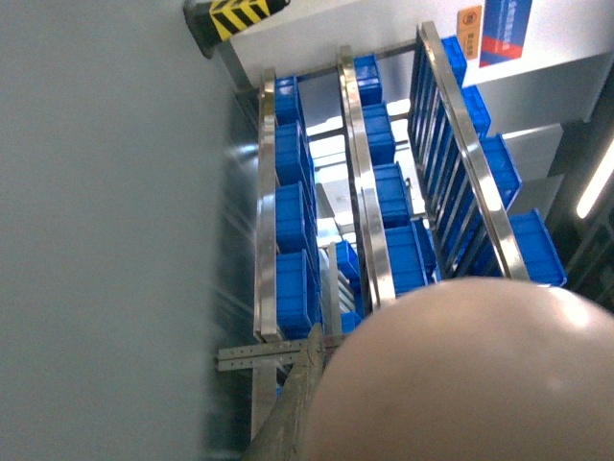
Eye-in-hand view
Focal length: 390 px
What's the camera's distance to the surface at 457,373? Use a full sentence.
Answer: Along the camera's viewing axis, the surface at 457,373 is 7.2 cm out.
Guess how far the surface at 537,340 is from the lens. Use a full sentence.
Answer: The surface at 537,340 has a depth from the camera of 7.2 cm.
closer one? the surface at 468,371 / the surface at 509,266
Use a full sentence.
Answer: Depth-wise, of the surface at 468,371 and the surface at 509,266, the nearer is the surface at 468,371.
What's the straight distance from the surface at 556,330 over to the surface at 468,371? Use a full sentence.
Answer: distance from the surface at 556,330 to the surface at 468,371 is roughly 1.9 cm
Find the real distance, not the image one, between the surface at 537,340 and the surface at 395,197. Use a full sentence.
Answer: The direct distance between the surface at 537,340 and the surface at 395,197 works out to 193.9 cm.
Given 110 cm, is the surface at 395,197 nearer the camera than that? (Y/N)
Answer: N
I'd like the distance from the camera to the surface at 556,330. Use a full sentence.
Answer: The surface at 556,330 appears at a camera distance of 7.3 cm.
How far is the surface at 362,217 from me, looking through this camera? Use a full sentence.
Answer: Seen from the camera, the surface at 362,217 lies at a depth of 190.4 cm.
